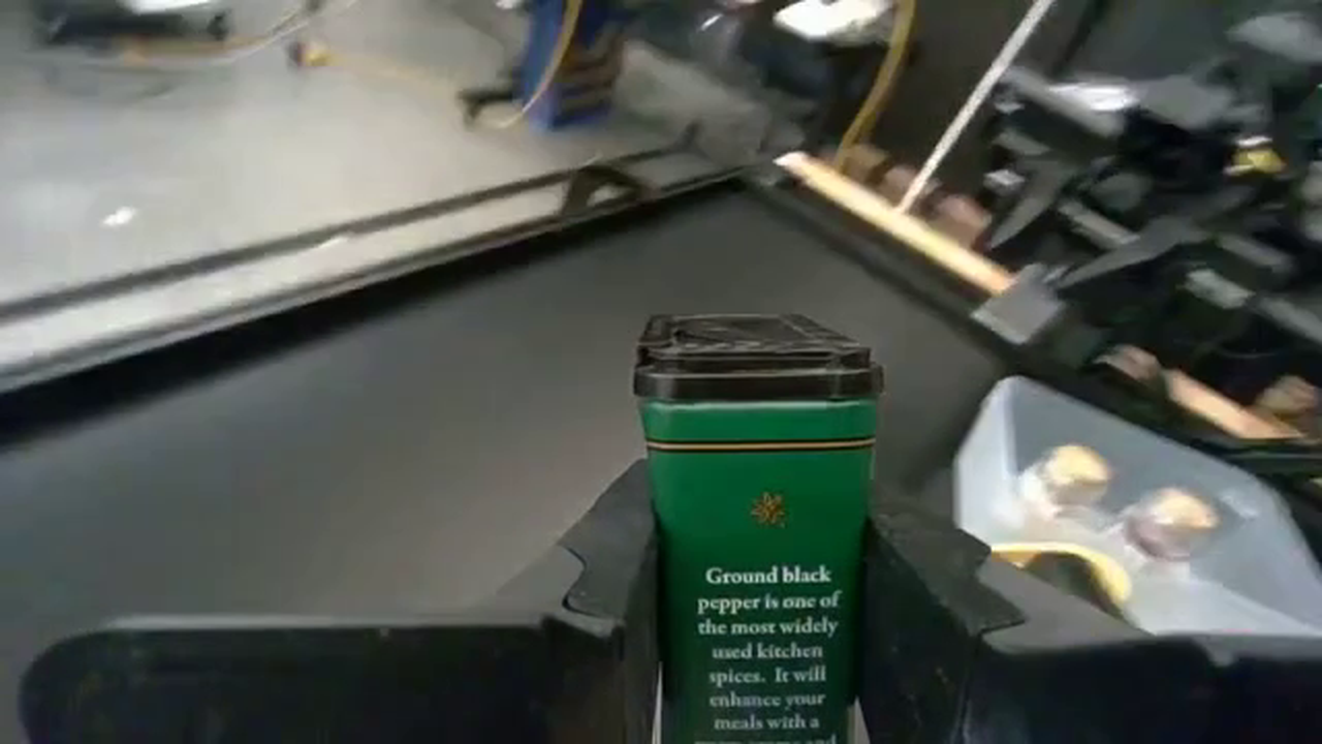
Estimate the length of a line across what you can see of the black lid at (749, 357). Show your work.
Actual size: about 2.7 cm
Edge pixels: (639, 357), (870, 357)
Size in the image = 870 - 639 = 231 px
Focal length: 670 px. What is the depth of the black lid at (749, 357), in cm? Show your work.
Depth = focal length * actual size / size in the image = 670 * 2.7 / 231 = 7.8 cm
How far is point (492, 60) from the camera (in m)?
3.331
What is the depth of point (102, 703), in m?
0.036
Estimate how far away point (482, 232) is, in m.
0.508
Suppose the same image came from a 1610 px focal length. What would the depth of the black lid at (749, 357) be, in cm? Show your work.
Depth = focal length * actual size / size in the image = 1610 * 2.7 / 231 = 18.8 cm
